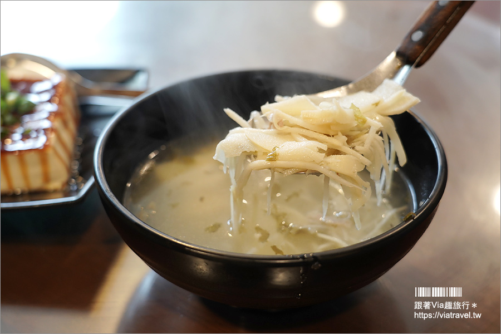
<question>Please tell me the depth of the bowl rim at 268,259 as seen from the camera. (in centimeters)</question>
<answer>about 25.1 centimeters</answer>
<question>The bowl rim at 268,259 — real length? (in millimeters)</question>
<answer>about 145 millimeters</answer>
